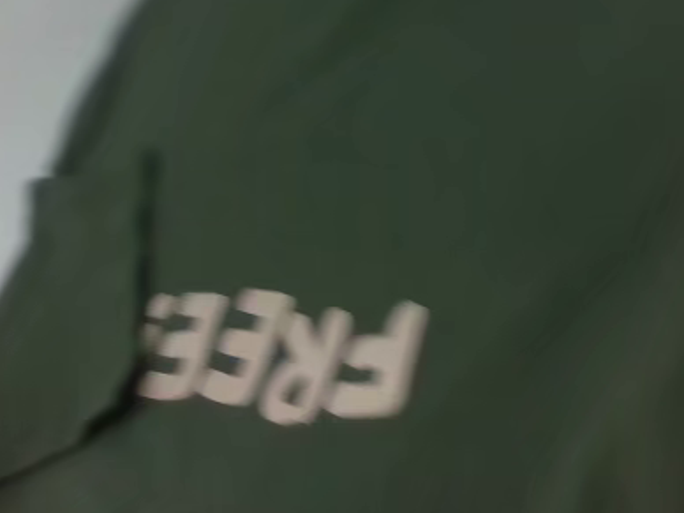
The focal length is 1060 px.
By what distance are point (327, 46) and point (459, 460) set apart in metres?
0.26

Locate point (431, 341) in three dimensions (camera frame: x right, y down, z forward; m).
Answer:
(0.032, 0.031, 0.392)

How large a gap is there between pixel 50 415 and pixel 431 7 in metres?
0.27

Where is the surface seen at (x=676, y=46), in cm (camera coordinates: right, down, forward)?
(12.0, -7.6, 39.1)

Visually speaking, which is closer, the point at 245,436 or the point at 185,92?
the point at 245,436

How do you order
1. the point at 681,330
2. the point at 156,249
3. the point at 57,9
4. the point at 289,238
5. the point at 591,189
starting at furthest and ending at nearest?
the point at 57,9, the point at 156,249, the point at 289,238, the point at 591,189, the point at 681,330

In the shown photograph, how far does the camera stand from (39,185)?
64.0 cm

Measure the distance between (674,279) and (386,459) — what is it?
4.52 inches

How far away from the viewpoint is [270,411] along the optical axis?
1.402ft

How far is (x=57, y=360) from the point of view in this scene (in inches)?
21.54

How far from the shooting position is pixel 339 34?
0.54 meters

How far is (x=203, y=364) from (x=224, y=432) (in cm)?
4.3

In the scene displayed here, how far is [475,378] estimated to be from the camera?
0.37 meters

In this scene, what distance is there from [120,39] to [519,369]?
1.426 ft

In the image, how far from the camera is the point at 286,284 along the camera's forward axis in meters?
0.46

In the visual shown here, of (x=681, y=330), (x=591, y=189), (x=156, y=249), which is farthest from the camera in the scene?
(x=156, y=249)

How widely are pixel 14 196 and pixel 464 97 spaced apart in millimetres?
358

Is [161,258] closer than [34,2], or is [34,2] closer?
[161,258]

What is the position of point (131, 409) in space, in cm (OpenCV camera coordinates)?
(-9.6, 7.0, 48.8)

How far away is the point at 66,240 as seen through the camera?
0.60 meters

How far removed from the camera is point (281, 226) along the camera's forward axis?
0.49 metres

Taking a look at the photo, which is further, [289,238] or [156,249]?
[156,249]

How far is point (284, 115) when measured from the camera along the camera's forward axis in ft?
1.75
